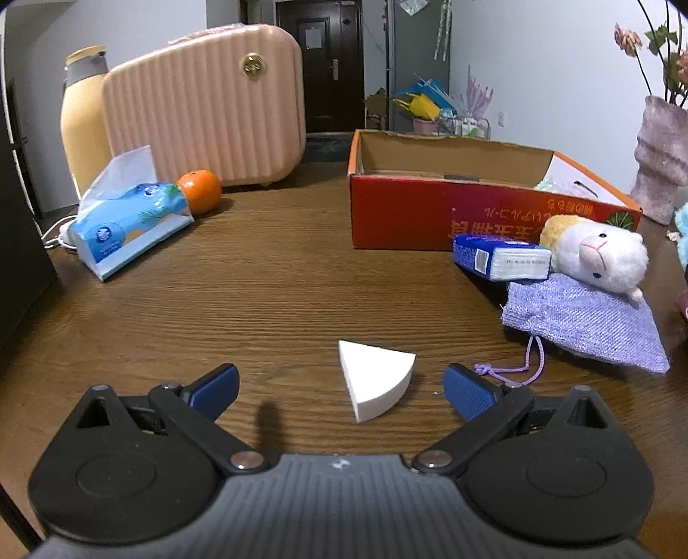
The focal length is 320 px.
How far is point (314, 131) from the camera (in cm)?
434.3
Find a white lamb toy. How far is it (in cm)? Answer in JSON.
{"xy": [598, 258], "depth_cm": 15.7}
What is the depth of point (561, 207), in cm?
24.1
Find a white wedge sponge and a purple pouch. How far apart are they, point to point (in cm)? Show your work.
White wedge sponge: pixel (376, 379), depth ≈ 15.6 cm
Purple pouch: pixel (581, 318), depth ≈ 16.4 cm
Gap in the image plane ≈ 13.8 cm
Depth gap = 16.4 - 15.6 = 0.8 cm
Straight-line distance = √(gap in the image plane² + depth gap²) = √(13.8² + 0.8²) = 13.8 cm
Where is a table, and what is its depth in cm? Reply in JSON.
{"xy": [258, 275], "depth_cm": 26.7}
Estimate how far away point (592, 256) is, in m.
0.160
